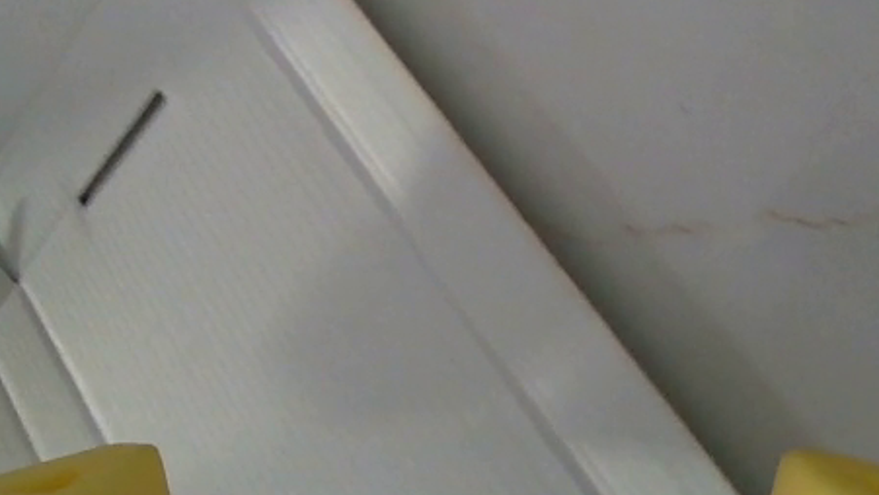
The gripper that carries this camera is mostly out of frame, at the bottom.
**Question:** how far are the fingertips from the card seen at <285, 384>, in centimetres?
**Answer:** I estimate 12.5 cm.

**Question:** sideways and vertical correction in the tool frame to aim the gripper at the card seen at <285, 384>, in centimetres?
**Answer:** Move the gripper 4.9 cm to the left and 6.5 cm down.

